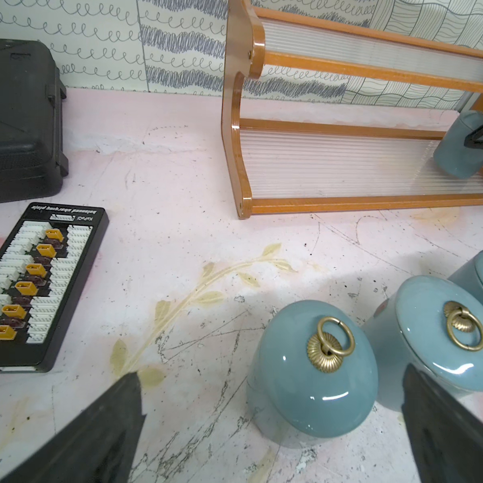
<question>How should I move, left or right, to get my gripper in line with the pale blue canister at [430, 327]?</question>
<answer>right</answer>
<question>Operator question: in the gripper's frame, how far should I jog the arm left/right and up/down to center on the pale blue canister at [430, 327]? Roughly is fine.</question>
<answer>right: 105 mm, down: 46 mm</answer>
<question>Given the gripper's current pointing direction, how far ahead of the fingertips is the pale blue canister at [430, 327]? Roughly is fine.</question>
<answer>73 mm</answer>
